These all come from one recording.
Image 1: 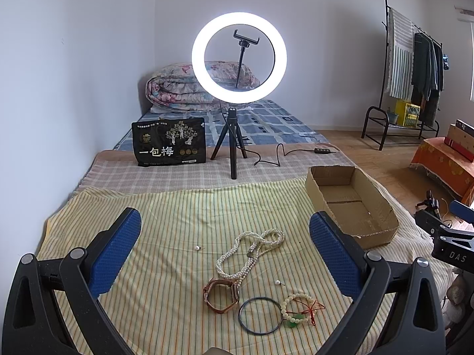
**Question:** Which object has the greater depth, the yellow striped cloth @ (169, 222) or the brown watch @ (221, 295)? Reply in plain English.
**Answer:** Of the yellow striped cloth @ (169, 222) and the brown watch @ (221, 295), the one with the larger depth is the yellow striped cloth.

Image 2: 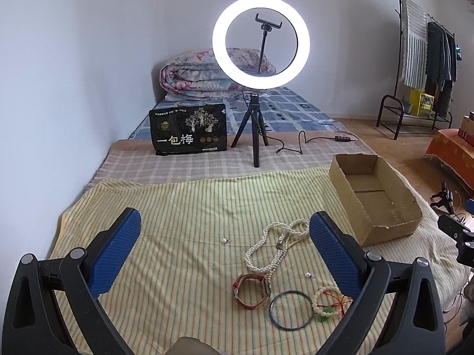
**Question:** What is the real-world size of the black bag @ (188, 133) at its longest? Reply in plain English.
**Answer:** The true length of the black bag @ (188, 133), not its pixel size, is 23.6 cm.

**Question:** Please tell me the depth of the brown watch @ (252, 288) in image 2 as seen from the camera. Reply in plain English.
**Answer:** The camera is separated from the brown watch @ (252, 288) in image 2 by 26.2 cm.

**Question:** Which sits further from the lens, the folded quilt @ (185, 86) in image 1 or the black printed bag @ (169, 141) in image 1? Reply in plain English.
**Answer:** Seen from the camera, of the black printed bag @ (169, 141) in image 1 and the folded quilt @ (185, 86) in image 1 the further one is the folded quilt.

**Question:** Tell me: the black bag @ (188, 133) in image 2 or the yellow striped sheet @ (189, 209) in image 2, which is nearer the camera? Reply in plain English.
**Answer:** Out of the black bag @ (188, 133) in image 2 and the yellow striped sheet @ (189, 209) in image 2, closest to the camera is the yellow striped sheet.

